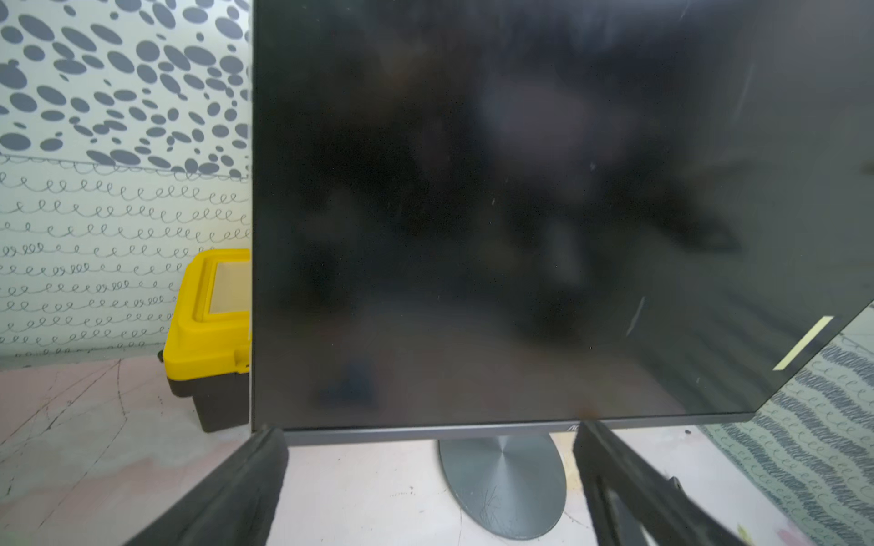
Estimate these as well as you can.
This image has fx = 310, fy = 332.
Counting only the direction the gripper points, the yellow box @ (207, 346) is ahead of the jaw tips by 186 mm.
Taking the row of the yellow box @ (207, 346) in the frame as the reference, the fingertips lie below it.
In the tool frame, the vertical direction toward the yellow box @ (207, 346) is down.
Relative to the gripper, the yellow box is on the left.
